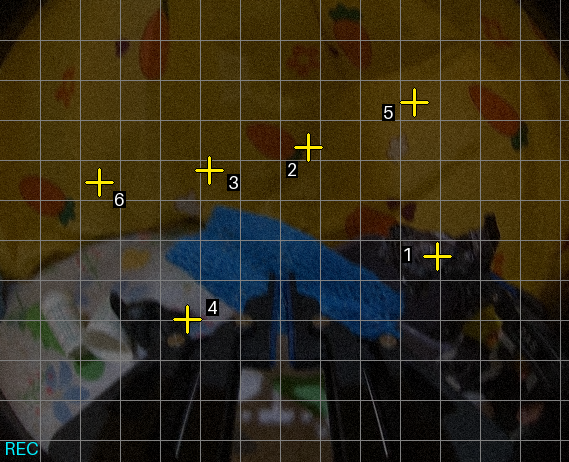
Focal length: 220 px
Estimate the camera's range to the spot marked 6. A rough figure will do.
Its depth is about 280 mm.
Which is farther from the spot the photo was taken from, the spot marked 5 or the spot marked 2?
It's the spot marked 2.
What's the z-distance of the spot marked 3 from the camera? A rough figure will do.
I'd say 418 mm.
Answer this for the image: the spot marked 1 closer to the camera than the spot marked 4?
Yep.
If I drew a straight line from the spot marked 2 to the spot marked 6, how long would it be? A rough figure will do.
Close to 492 mm.
